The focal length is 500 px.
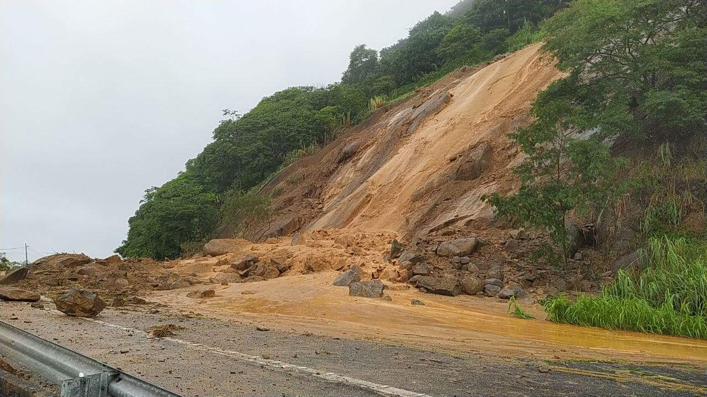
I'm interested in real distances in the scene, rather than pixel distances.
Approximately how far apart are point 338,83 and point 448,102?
2034cm

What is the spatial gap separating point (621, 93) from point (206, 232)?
805 inches

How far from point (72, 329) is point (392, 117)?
74.9 ft

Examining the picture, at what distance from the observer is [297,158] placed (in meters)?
30.0

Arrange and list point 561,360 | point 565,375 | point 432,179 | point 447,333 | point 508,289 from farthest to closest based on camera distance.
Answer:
point 432,179 → point 508,289 → point 447,333 → point 561,360 → point 565,375

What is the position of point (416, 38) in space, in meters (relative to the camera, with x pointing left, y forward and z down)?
(-5.48, 43.38, -14.00)

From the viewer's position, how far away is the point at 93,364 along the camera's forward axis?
2.62 meters

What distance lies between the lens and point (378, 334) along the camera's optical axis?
6.42m

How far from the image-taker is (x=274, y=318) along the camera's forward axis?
7.83 m

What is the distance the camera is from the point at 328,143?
31.0m

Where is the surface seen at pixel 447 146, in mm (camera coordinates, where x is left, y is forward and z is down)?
(-3756, 19906, -2083)

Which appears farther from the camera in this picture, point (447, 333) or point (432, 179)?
point (432, 179)

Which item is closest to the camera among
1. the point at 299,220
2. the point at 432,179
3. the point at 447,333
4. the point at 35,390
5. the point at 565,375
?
the point at 35,390

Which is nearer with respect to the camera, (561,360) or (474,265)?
(561,360)

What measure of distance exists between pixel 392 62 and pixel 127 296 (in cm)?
3465

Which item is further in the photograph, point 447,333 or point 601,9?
point 601,9

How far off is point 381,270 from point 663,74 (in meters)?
8.17

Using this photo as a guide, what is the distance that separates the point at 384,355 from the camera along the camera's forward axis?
4.75 meters

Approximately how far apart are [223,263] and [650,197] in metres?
12.1

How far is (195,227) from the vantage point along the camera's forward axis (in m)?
25.9

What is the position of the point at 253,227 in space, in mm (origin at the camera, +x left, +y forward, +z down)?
(4644, 23109, 1338)

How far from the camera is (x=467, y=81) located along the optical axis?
81.5 ft

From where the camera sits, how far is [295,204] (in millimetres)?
24500
